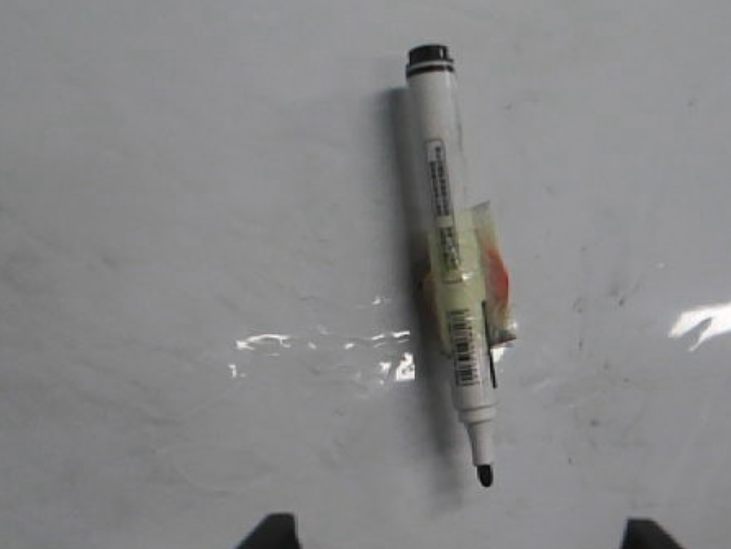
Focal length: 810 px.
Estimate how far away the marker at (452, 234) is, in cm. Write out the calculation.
Physical size ≈ 13.4 cm
Edges: (428, 44), (484, 485)
Apparent size = √((484 - 428)² + (485 - 44)²) = 445 px
Distance from the camera = focal length × physical size / apparent size = 810 × 13.4 / 445 = 24.4 cm
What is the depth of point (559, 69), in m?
0.266
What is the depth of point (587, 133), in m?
0.271
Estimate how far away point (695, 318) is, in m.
0.290
